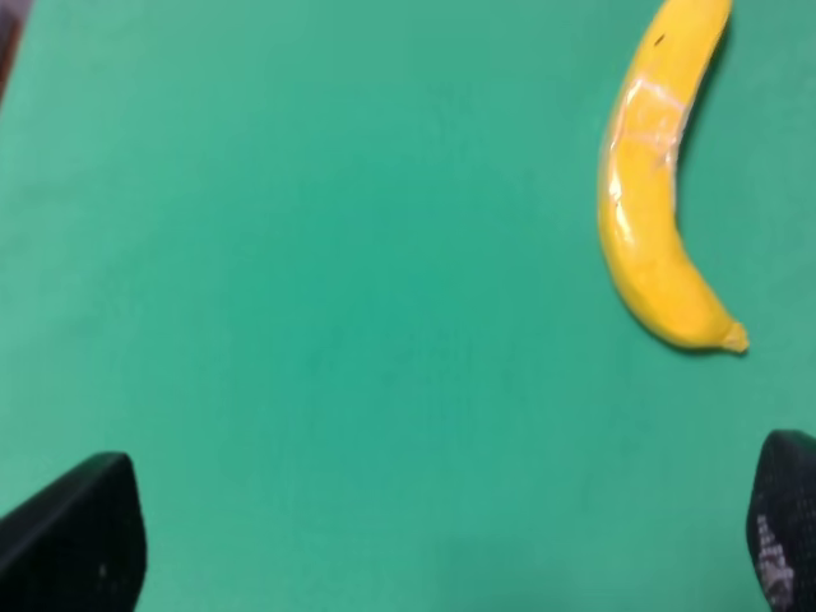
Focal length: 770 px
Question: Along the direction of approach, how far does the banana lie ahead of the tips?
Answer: 8.2 inches

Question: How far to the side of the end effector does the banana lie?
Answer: right by 4.0 inches

